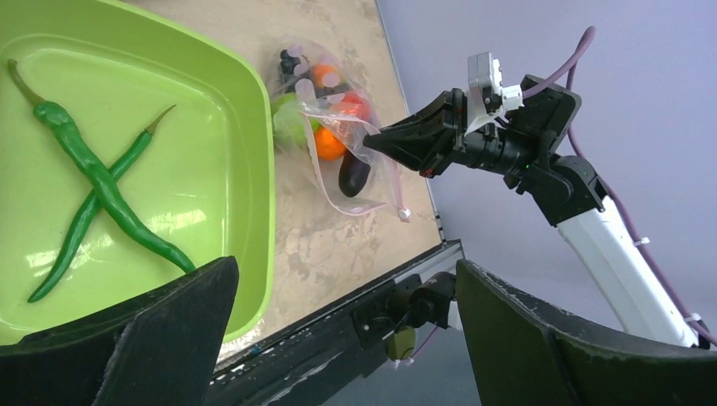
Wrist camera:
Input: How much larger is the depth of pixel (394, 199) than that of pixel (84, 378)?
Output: 18.5 inches
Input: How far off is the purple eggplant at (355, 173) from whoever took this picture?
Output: 22.3 inches
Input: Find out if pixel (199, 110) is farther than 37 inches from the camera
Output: no
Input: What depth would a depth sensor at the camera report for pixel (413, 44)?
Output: 34.8 inches
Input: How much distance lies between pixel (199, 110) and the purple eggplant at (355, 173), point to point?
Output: 9.3 inches
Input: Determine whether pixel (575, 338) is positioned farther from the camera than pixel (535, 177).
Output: no
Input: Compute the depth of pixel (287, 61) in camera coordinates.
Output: 22.5 inches
